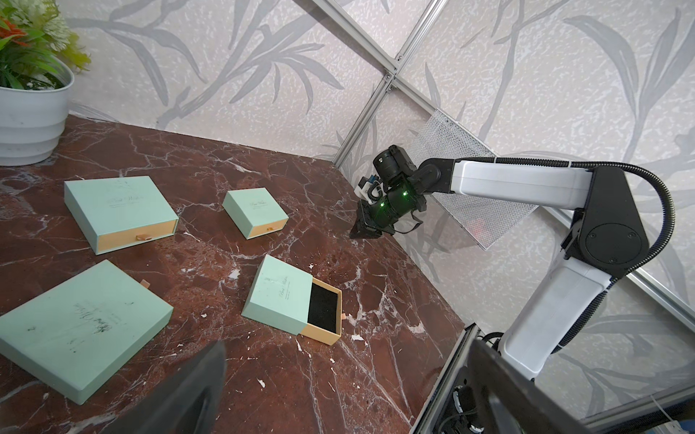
How wide do my fingers need to spread to hold the mint-green drawer-style jewelry box at (259, 217)? Don't use digits.

ninety-four millimetres

What's the distance from my viewpoint to the mint-green drawer-style jewelry box at (259, 217)? Don't use digits.

four hundred sixty-six millimetres

